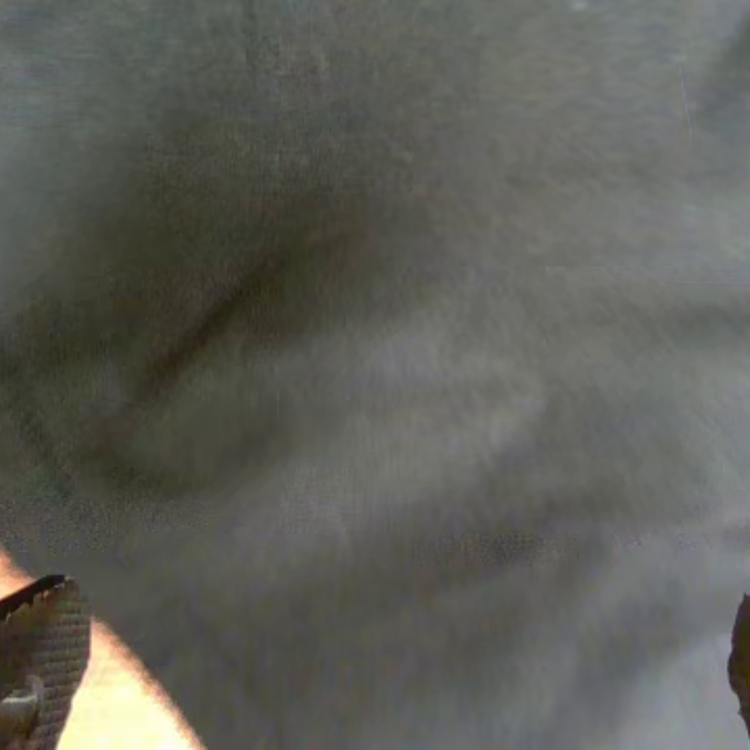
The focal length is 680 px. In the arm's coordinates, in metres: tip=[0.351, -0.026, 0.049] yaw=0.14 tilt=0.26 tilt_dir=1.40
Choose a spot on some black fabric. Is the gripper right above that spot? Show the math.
Black fabric: at (469, 330)
Going straight down, the gripper lands at: (390, 473)
Gap right in the picture ≈ 0.018 m
Gap up in the picture ≈ 0.032 m
Picture right, in the arm's axes = (cos(yaw), sin(yaw)) = (cos(0.14), sin(0.14)) = (0.990, 0.140)
Picture up, in the arm's axes = (-sin(yaw), cos(yaw)) = (-0.140, 0.990)
Move = gap right * picture right + gap up * picture up = 0.018 * (0.990, 0.140) + 0.032 * (-0.140, 0.990) = (0.013, 0.034) m
Goal = tip + move = (0.351, -0.026) + (0.013, 0.034) = (0.364, 0.008) m
Length of the move = sqrt(0.013^2 + 0.034^2) = 0.036 m
Lined up (within 0.02 m)? 0.036 >= 0.02, so no
